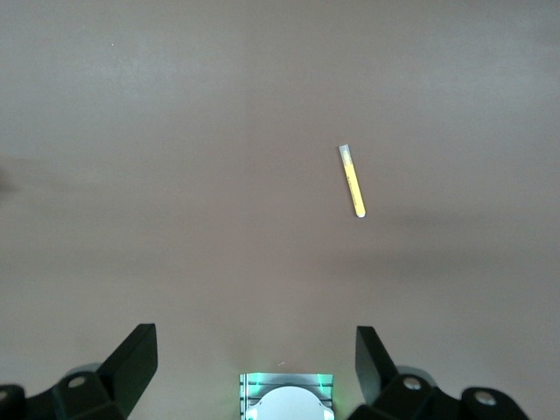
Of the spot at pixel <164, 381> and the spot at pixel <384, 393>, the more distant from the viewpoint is the spot at pixel <164, 381>.
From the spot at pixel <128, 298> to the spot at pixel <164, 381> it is eight inches.
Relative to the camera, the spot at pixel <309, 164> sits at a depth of twenty-three inches.
